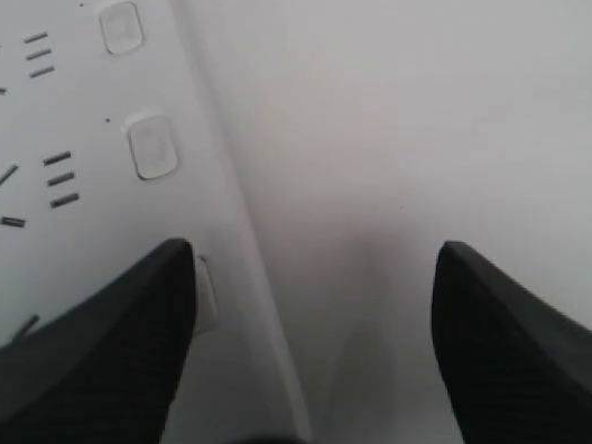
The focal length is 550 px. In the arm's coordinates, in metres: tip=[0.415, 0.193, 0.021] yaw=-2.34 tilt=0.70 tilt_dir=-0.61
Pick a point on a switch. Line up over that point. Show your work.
Switch: at (155, 155)
Where the gripper would land: (327, 318)
Error right in the picture ≈ -0.044 m
Error up in the picture ≈ 0.040 m
Picture right, in the arm's axes = (cos(yaw), sin(yaw)) = (cos(-2.34), sin(-2.34)) = (-0.696, -0.718)
Picture up, in the arm's axes = (-sin(yaw), cos(yaw)) = (0.718, -0.696)
Move = error right * picture right + error up * picture up = -0.044 * (-0.696, -0.718) + 0.040 * (0.718, -0.696) = (0.059, 0.004) m
New position = tip + move = (0.415, 0.193) + (0.059, 0.004) = (0.474, 0.197) m
Distance to move = sqrt(0.059^2 + 0.004^2) = 0.059 m
Lined up already (within 0.02 m)? 0.059 >= 0.02, so no
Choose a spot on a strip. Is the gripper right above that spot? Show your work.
Strip: at (12, 168)
Where the gripper would land: (327, 318)
Error right in the picture ≈ -0.084 m
Error up in the picture ≈ 0.037 m
Picture right, in the arm's axes = (cos(yaw), sin(yaw)) = (cos(-2.34), sin(-2.34)) = (-0.696, -0.718)
Picture up, in the arm's axes = (-sin(yaw), cos(yaw)) = (0.718, -0.696)
Move = error right * picture right + error up * picture up = -0.084 * (-0.696, -0.718) + 0.037 * (0.718, -0.696) = (0.085, 0.035) m
New position = tip + move = (0.415, 0.193) + (0.085, 0.035) = (0.500, 0.228) m
Distance to move = sqrt(0.085^2 + 0.035^2) = 0.092 m
Lined up (within 0.02 m)? 0.092 >= 0.02, so no
